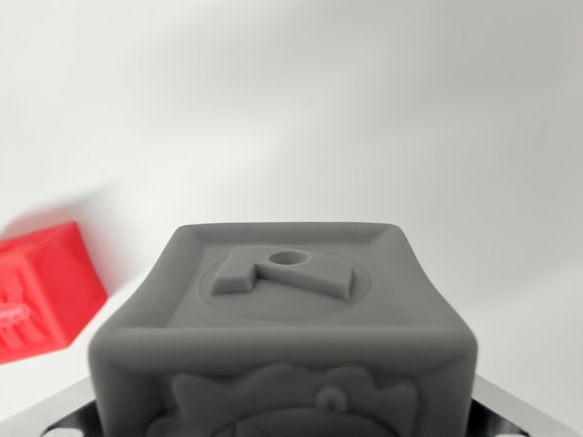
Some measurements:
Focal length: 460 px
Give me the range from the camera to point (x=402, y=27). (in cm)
roughly 24.1 centimetres
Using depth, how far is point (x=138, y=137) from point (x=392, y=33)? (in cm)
roughly 14.8 centimetres
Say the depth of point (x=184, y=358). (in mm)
roughly 69 millimetres
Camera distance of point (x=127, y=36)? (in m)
roughly 0.242 metres
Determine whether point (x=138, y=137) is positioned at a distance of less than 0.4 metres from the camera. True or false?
true
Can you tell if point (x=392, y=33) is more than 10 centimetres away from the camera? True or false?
true
